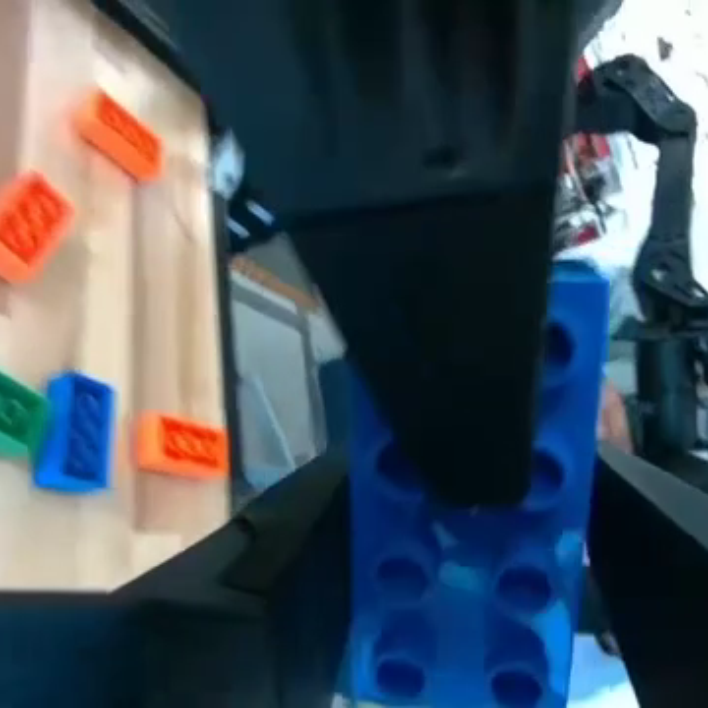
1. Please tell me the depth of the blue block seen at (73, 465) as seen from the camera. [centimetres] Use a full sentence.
Measured from the camera, the blue block seen at (73, 465) is 34.9 cm away.
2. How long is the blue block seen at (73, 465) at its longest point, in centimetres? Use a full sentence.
Lengthwise, the blue block seen at (73, 465) comes in at around 6.6 cm.
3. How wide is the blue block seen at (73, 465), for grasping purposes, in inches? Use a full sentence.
Measured across, the blue block seen at (73, 465) comes to 1.4 in.
